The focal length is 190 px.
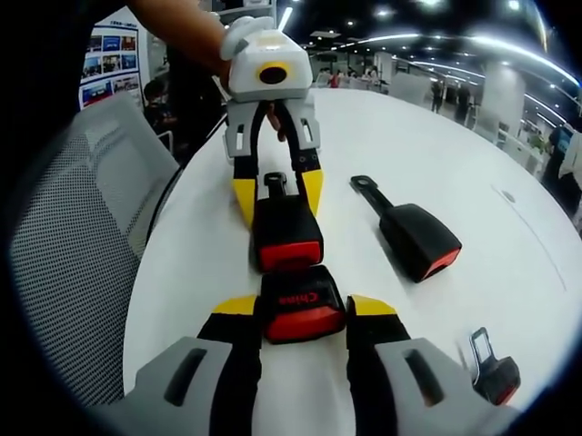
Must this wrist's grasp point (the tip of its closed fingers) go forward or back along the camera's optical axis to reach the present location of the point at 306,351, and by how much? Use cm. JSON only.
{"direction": "back", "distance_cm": 2.1}

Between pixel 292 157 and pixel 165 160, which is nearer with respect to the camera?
pixel 292 157

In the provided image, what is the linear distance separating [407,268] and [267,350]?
0.419 ft

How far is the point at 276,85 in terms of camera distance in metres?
0.131

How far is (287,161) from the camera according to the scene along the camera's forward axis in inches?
12.19

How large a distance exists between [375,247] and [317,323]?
0.101m

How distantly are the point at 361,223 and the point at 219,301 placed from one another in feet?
0.509

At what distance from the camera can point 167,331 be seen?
4.21 inches

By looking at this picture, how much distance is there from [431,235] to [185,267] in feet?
0.742

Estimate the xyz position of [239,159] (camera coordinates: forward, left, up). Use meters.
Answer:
(0.171, 0.055, 0.053)

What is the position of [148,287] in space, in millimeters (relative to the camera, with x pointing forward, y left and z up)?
(135, 144, -70)

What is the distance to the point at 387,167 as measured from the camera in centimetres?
29.3

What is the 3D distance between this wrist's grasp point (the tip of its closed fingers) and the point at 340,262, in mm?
53

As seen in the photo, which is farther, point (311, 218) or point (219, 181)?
point (219, 181)

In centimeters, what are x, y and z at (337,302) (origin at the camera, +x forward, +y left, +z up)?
(10.4, -2.4, -5.2)

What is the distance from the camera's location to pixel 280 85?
0.131 metres

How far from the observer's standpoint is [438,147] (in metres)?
0.401

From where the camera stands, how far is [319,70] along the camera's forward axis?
4.379m

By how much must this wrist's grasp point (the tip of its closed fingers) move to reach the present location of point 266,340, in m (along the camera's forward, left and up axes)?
(-0.014, 0.025, -0.024)

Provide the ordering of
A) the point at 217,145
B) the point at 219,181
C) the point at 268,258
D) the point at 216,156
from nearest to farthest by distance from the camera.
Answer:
the point at 268,258 < the point at 219,181 < the point at 216,156 < the point at 217,145

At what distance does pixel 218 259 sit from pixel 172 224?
94 millimetres

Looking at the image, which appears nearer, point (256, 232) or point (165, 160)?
point (256, 232)

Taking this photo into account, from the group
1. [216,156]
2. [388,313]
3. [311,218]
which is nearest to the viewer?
[388,313]

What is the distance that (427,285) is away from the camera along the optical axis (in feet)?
0.436

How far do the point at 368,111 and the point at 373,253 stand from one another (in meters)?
0.699

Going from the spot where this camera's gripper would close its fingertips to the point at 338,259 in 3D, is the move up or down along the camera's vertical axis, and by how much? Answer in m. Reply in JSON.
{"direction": "up", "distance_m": 0.023}

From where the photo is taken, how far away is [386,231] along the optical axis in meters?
0.170
